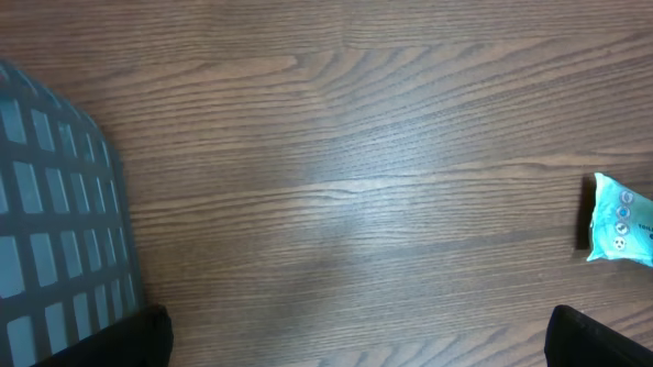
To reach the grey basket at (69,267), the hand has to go left.
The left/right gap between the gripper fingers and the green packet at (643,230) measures twenty-eight centimetres right.
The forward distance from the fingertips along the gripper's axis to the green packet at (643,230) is twenty-two centimetres.
